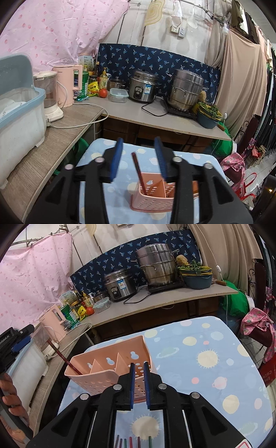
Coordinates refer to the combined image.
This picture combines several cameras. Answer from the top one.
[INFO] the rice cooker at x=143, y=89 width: 9.5 inches
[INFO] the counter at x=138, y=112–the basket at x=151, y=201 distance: 23.8 inches
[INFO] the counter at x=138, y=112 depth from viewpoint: 29.0 inches
